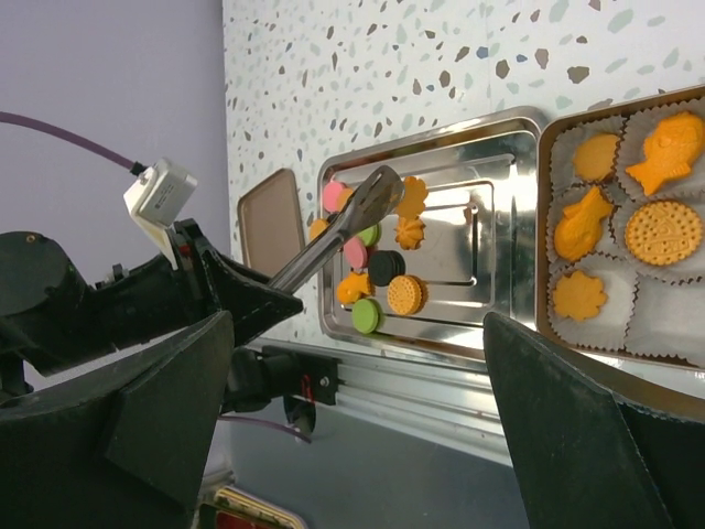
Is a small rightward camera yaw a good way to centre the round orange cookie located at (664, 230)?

Yes.

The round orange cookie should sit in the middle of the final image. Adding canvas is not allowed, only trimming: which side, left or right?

Left.

